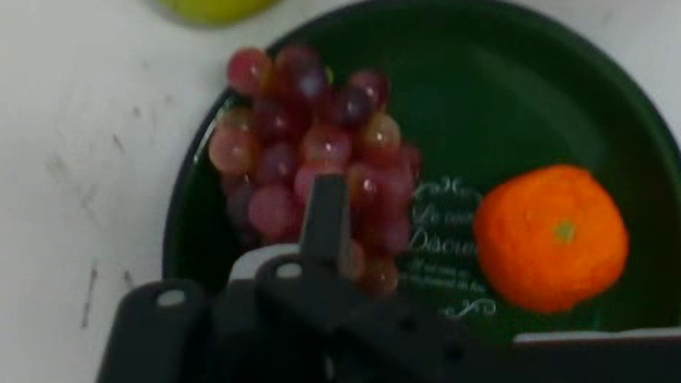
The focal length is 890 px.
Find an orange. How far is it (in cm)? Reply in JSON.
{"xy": [552, 238], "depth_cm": 34.8}
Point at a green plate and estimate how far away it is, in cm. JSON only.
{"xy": [515, 73], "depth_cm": 40.9}
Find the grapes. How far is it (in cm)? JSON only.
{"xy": [309, 155], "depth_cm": 35.6}
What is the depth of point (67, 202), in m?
0.42
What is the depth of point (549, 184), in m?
0.36
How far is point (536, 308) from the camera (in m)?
0.36
